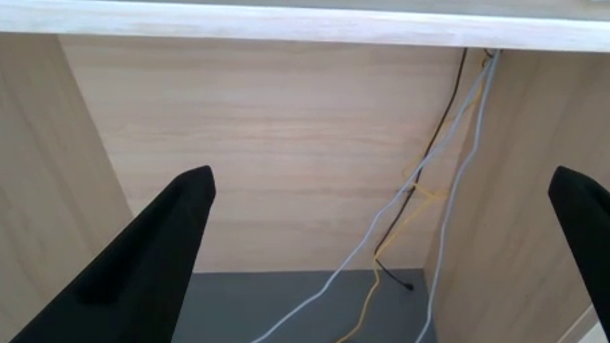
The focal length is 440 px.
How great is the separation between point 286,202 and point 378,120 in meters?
0.312

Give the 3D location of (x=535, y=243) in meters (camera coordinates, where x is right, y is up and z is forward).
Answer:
(0.349, -0.109, 0.627)

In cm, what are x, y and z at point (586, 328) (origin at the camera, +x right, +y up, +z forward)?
(35.3, -19.8, 50.6)

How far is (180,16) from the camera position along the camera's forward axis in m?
0.225

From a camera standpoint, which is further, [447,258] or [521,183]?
[447,258]

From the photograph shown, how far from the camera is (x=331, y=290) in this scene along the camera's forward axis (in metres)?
1.181

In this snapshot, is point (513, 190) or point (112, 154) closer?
point (513, 190)

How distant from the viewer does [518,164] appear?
681 millimetres

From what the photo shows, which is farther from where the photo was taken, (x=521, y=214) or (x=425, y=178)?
(x=425, y=178)

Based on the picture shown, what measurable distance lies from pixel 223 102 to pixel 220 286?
1.826 ft

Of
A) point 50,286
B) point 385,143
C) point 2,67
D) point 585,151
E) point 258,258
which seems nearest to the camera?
point 585,151

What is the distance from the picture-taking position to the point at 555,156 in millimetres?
581

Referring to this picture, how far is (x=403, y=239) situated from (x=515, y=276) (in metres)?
0.452

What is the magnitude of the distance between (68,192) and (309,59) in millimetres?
485

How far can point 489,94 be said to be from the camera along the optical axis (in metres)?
0.788

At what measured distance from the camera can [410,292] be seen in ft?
3.810

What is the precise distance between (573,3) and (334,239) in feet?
3.163

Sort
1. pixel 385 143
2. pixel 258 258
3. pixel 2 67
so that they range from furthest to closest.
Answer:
pixel 258 258 > pixel 385 143 > pixel 2 67

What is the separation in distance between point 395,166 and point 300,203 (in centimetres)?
24.8

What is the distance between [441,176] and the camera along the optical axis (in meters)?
0.982

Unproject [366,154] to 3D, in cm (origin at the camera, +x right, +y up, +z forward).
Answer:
(13.4, 3.5, 95.4)

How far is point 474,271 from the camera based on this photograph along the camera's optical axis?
2.806 ft

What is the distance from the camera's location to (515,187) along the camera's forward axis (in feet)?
2.264
